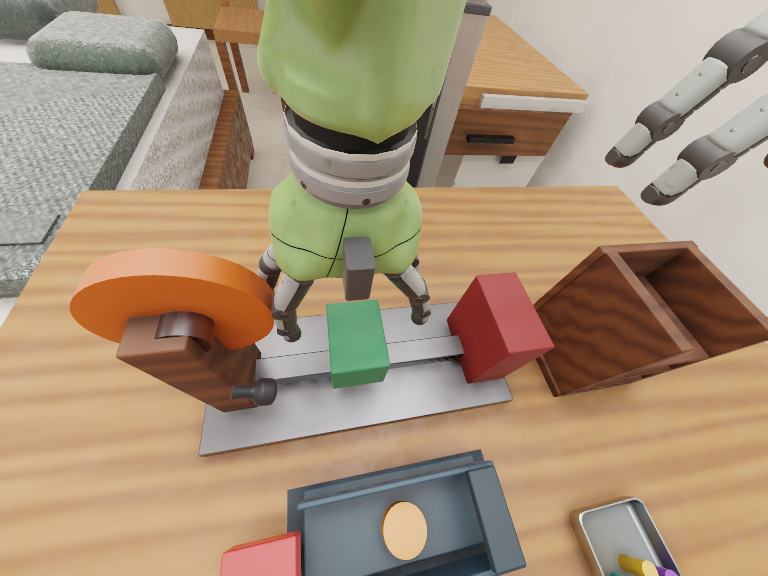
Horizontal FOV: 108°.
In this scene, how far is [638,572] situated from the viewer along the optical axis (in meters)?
0.287

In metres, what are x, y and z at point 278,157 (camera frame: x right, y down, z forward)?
(-0.701, -0.867, 1.861)

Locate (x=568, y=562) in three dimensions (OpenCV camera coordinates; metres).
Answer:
(0.202, 0.300, 0.306)

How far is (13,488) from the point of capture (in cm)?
28.4

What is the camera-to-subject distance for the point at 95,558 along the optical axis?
26.5cm

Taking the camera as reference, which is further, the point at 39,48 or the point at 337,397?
the point at 39,48

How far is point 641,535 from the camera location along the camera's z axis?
12.80 inches

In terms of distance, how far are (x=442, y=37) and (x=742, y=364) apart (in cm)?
73.9

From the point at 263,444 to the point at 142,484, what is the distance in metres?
0.126

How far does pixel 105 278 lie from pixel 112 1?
12.998 feet

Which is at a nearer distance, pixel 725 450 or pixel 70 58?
pixel 725 450

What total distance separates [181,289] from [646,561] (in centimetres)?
49.8

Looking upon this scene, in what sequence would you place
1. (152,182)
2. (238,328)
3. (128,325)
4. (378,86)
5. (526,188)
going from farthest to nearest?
(152,182) → (526,188) → (238,328) → (128,325) → (378,86)

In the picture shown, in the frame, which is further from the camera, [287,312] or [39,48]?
[39,48]

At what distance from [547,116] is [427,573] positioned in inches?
55.21

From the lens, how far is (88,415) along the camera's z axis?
0.326 meters

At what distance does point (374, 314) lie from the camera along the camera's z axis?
314 mm

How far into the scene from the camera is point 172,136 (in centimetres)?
95.0

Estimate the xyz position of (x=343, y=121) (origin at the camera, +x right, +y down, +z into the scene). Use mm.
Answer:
(-14, -58, 98)

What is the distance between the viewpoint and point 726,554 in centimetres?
32.8

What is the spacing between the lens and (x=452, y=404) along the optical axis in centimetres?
36.8

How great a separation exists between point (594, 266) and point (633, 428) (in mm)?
255

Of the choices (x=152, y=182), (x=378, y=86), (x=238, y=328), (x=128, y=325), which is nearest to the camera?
(x=378, y=86)
